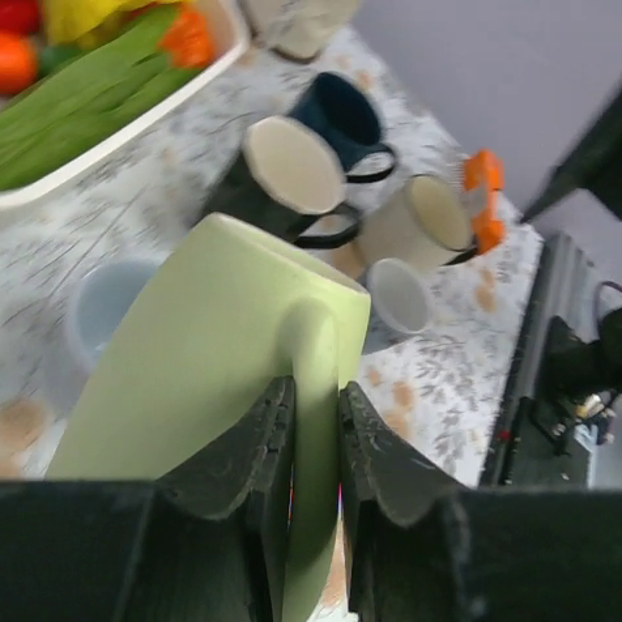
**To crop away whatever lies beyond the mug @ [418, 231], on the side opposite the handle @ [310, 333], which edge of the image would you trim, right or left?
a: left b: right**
b

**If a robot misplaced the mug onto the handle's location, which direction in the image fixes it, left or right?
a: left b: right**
b

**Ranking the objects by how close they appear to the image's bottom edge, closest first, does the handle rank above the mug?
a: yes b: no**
a

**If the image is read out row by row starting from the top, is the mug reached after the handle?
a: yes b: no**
b

